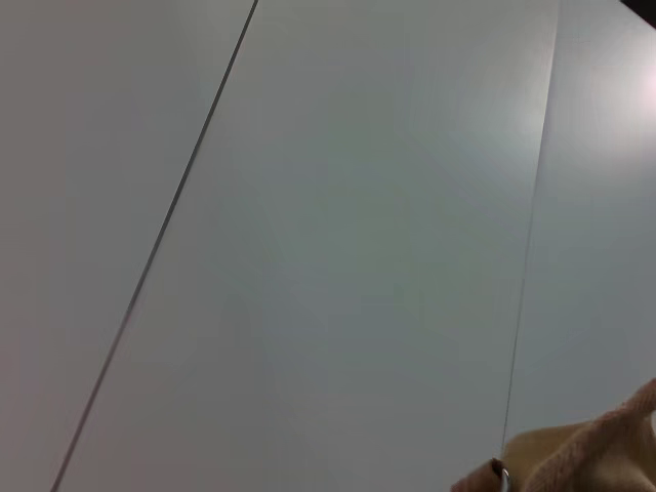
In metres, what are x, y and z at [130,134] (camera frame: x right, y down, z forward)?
(-0.157, -0.094, 0.518)

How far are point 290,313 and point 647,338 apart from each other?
0.427m

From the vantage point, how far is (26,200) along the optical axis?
1.544 feet

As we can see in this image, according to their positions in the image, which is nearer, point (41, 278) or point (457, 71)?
point (41, 278)

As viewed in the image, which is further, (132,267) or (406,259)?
(406,259)

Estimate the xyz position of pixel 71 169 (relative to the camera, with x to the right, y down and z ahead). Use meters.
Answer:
(-0.195, -0.062, 0.490)

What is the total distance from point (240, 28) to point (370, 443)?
398mm

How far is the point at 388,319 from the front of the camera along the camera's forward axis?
1.956ft

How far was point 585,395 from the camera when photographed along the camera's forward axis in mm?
663

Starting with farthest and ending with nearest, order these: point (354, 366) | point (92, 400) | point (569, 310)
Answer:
point (569, 310), point (354, 366), point (92, 400)

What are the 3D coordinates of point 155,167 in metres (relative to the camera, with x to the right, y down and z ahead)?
(-0.138, -0.068, 0.521)

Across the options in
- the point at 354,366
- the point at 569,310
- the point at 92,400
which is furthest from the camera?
the point at 569,310

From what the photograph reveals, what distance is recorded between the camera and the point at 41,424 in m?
0.441

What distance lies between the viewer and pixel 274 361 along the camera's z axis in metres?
0.532

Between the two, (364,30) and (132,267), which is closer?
(132,267)

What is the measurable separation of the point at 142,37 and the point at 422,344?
379 mm

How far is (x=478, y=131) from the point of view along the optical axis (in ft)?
2.321

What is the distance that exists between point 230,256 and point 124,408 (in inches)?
5.79

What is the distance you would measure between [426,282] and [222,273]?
0.214 m

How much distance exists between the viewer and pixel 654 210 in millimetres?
795

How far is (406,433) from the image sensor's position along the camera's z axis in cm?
57.6

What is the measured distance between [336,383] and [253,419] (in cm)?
8.3

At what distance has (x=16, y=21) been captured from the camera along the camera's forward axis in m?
0.498
